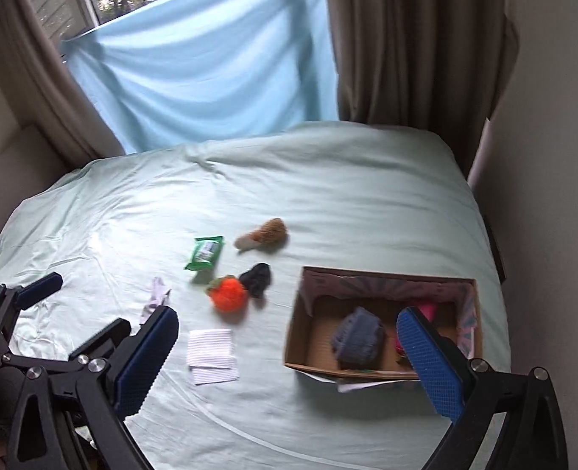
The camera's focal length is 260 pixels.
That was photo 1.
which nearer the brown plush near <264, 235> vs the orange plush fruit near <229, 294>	The orange plush fruit
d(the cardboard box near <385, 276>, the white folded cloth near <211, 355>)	36.1cm
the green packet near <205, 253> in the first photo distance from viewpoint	55.7cm
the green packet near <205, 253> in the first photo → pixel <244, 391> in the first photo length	30.7cm
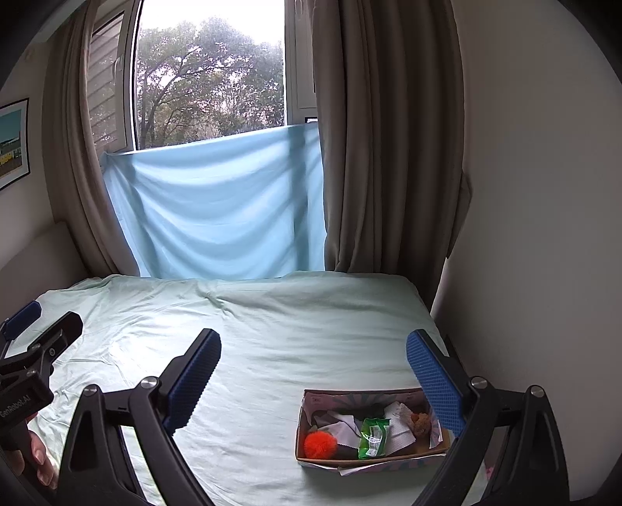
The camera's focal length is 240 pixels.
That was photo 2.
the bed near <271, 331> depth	73.5cm
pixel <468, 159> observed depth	64.4cm
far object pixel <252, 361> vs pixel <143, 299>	Pixel <143, 299>
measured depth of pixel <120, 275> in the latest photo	98.4cm
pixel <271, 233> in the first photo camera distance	56.4cm
